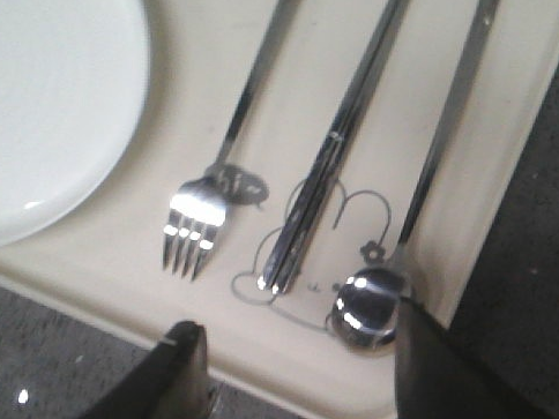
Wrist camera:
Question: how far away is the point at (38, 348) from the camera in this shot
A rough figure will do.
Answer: Around 276 millimeters.

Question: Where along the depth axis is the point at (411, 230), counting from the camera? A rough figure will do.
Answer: Around 259 millimeters.

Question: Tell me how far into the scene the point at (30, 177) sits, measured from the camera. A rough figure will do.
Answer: Around 271 millimeters.

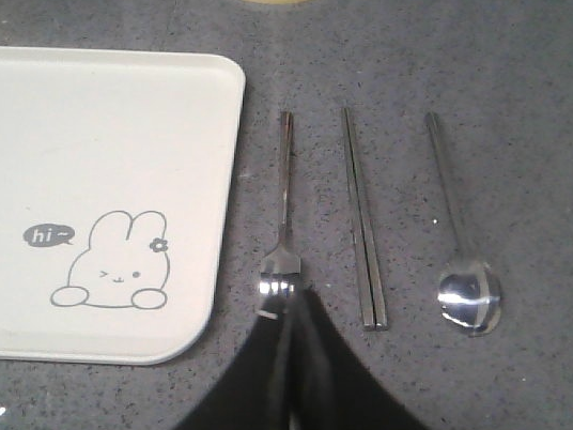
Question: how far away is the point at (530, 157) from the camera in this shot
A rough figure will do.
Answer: Around 383 millimeters.

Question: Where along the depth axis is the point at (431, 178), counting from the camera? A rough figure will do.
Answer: Around 372 millimeters.

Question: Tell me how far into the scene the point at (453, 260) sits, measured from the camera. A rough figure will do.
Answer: Around 331 millimeters.

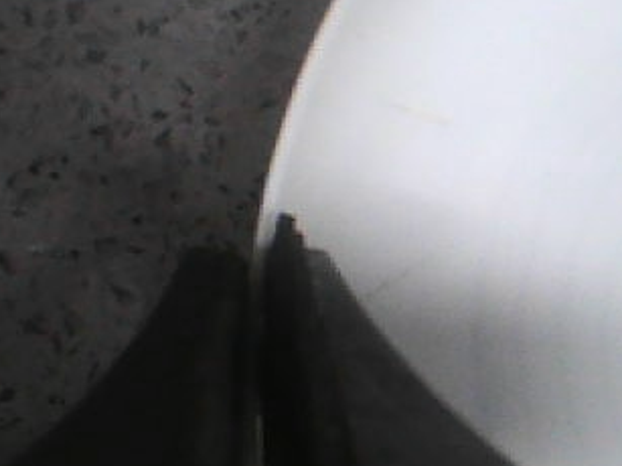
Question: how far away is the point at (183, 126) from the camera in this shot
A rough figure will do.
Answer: Around 142 millimeters.

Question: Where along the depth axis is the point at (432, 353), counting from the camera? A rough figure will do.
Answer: Around 157 millimeters.

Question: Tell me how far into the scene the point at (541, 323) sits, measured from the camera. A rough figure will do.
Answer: Around 164 millimeters.

